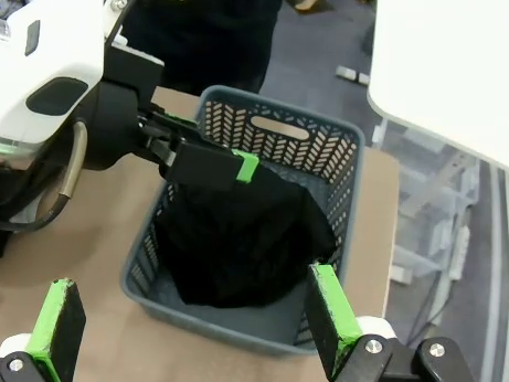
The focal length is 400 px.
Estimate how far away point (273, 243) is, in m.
0.45
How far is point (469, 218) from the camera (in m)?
1.61
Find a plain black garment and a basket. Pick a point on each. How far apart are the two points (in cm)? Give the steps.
Plain black garment: at (237, 247), depth ≈ 43.6 cm
Basket: at (314, 150), depth ≈ 56.8 cm
Gap in the image plane ≈ 16.7 cm
Depth gap = 56.8 − 43.6 = 13.2 cm
Distance = √(gap in the image plane² + depth gap²) = √(16.7² + 13.2²) = 21.3 cm
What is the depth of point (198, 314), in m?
0.50
